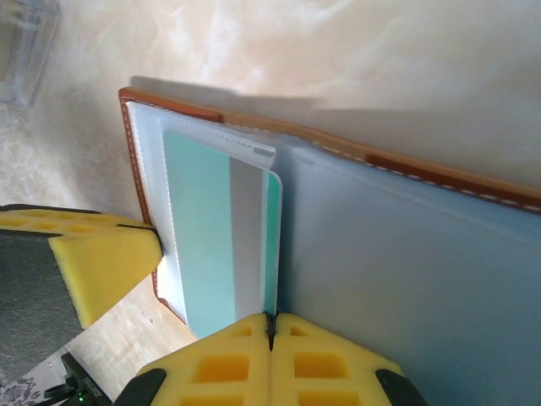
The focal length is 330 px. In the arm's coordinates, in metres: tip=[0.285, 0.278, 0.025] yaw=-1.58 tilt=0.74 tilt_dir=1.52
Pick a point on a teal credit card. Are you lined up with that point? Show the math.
Teal credit card: at (204, 229)
Going straight down, the gripper lands at: (302, 307)
Error right in the picture ≈ -0.032 m
Error up in the picture ≈ 0.020 m
Picture right, in the arm's axes = (cos(yaw), sin(yaw)) = (cos(-1.58), sin(-1.58)) = (-0.009, -1.000)
Picture up, in the arm's axes = (-sin(yaw), cos(yaw)) = (1.000, -0.009)
Move = error right · picture right + error up · picture up = -0.032 · (-0.009, -1.000) + 0.020 · (1.000, -0.009) = (0.020, 0.032) m
New position = tip + move = (0.285, 0.278) + (0.020, 0.032) = (0.305, 0.310) m
Length of the move = √(0.020² + 0.032²) = 0.038 m
Lined up (within 0.02 m)? 0.038 ≥ 0.02, so no
